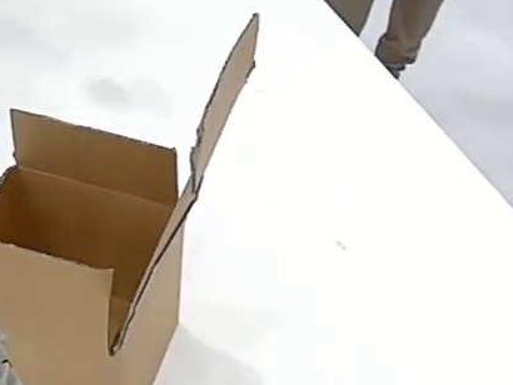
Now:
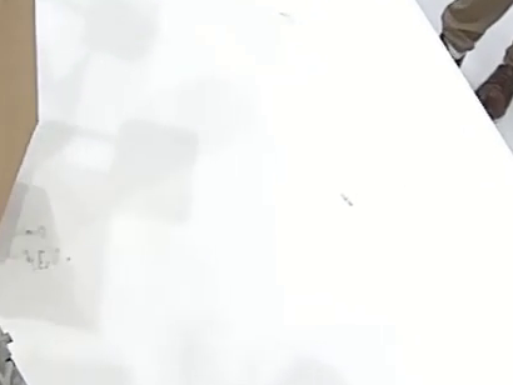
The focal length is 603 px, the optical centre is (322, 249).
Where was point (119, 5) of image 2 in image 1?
[112, 109]
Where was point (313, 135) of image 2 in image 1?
[301, 193]
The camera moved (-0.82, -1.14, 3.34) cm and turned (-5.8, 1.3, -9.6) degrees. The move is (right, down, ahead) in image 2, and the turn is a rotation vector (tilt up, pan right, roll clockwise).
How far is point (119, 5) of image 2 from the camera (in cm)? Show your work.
In image 1: (112, 109)
Lens distortion: small
Without the rotation = (112, 109) rotated by (5.8, -1.3, 9.6) degrees = (122, 6)
Shift in x = 122 − 119 = 3 px, too small to triangulate
Depth ≈ 38.2 cm
